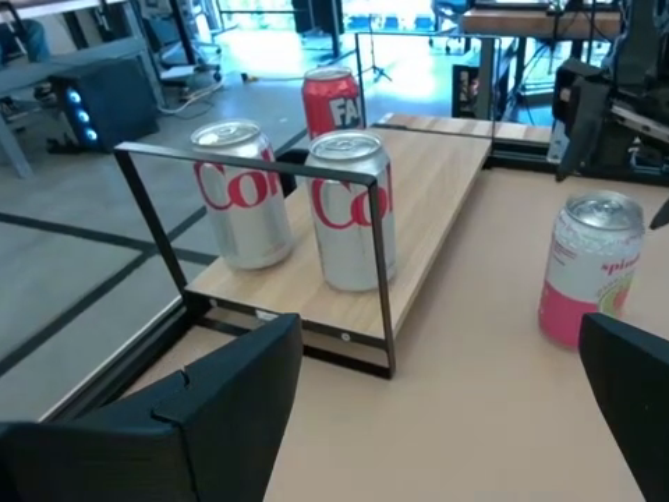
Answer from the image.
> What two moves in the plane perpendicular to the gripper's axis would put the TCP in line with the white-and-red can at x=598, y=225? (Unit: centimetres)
right by 13.2 cm, then down by 3.4 cm
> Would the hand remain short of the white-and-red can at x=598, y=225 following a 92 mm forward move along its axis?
yes
